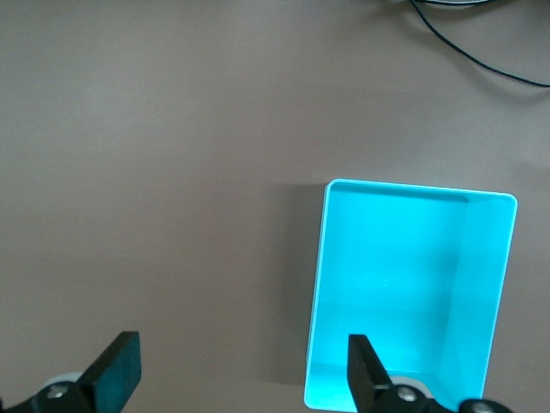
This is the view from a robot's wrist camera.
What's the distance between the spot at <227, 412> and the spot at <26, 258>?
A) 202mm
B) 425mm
B) 425mm
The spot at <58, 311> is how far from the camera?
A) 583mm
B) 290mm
A) 583mm
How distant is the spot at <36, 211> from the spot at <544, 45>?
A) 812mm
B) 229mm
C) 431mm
A) 812mm
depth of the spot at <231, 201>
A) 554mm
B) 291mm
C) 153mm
A) 554mm
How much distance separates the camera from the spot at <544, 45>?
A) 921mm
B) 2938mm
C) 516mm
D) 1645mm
C) 516mm
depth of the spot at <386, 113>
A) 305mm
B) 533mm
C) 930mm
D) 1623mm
B) 533mm
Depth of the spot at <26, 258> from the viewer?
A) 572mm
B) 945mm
A) 572mm
